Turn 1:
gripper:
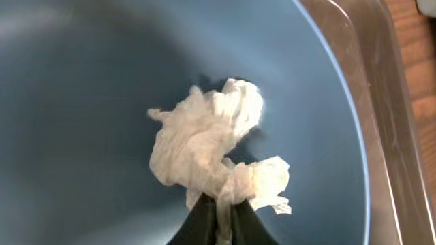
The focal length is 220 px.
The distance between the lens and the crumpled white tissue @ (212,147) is 100 mm.
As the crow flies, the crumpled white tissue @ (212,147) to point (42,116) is 75 mm.
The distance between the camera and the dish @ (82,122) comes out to 101 mm.
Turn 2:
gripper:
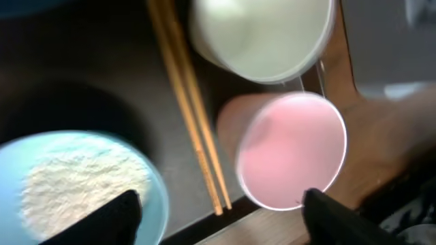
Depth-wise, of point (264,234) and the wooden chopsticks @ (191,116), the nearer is the wooden chopsticks @ (191,116).
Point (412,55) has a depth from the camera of 179 mm.
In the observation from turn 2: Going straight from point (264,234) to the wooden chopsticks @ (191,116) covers 164 mm.
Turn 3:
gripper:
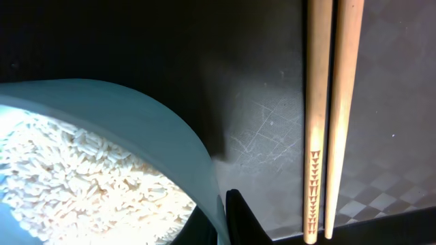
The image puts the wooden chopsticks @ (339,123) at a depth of 99 mm.
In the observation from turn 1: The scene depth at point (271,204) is 107 mm.
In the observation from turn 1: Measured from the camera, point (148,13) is 96 mm away.
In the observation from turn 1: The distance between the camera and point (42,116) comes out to 95 mm.
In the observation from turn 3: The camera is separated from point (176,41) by 80 mm.
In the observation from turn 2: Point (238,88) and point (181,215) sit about 136 mm from each other.
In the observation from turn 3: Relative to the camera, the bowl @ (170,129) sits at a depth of 81 mm.
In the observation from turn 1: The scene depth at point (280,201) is 108 mm.
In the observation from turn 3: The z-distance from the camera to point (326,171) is 116 mm.
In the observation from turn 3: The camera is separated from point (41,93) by 62 mm.
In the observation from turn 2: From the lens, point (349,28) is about 218 mm away.
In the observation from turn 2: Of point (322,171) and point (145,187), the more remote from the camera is point (145,187).
